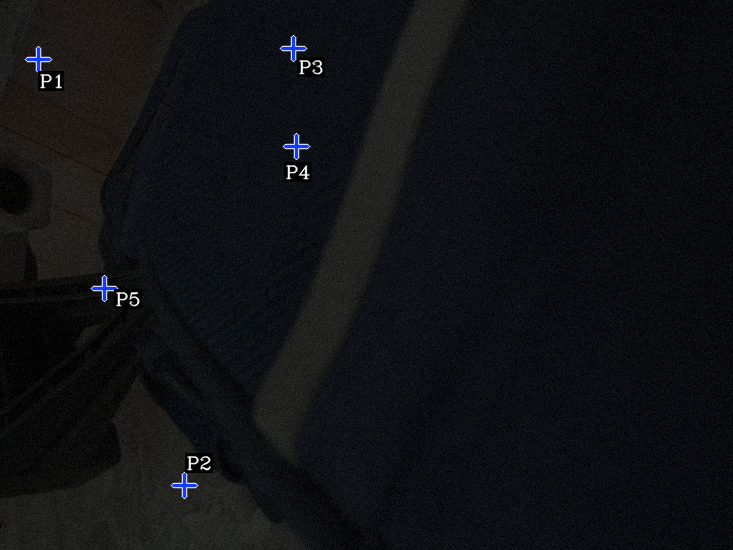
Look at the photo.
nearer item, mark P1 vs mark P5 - mark P5
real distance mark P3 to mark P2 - 11.2 inches
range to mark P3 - 2.9 inches
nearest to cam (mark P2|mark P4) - mark P4
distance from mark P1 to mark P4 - 27.9 inches
